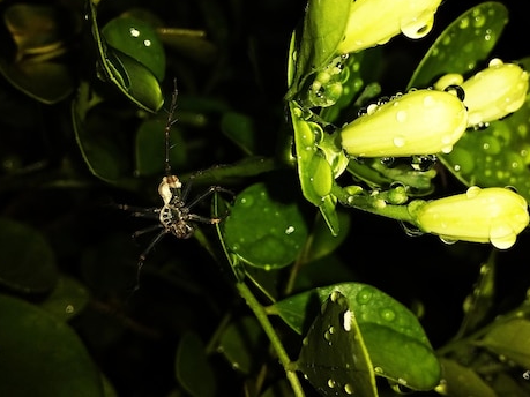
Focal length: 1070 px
| the yellow-green flower bud at <408, 126> distance to camera (centimeters) | 10.8 |
| more remote of the spider at <172, 203> and the surface at <62, 143> | surface at <62, 143> |
| the surface at <367, 139> z distance from camera (centimeters) | 11.1 |
| the surface at <365, 307> depth (centimeters) | 11.8 |
| range the yellow-green flower bud at <408, 126> to the spider at <172, 203> (centimeters) | 3.3 |
| the surface at <403, 109> range from camera (centimeters) | 10.9 |
| the surface at <62, 143> / the surface at <403, 109> distance (centimeters) | 6.2 |
